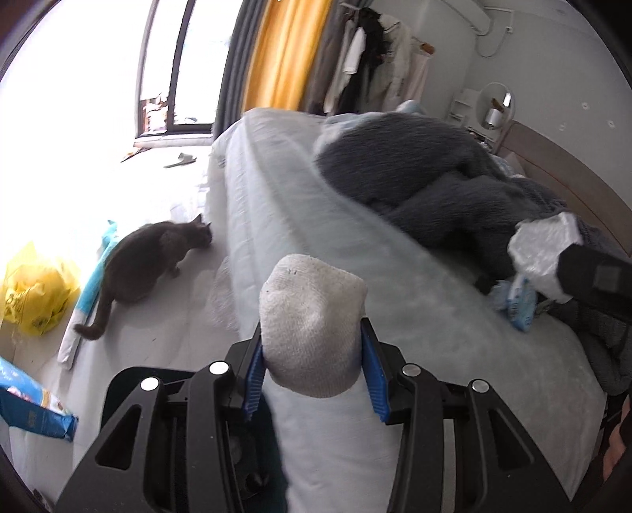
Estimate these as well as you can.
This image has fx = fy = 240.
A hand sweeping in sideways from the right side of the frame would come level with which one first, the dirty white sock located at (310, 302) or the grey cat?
The dirty white sock.
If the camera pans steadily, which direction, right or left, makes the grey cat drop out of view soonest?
Right.
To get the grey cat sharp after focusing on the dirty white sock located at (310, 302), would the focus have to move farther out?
Yes.
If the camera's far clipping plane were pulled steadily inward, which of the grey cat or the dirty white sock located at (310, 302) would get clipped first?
The grey cat.
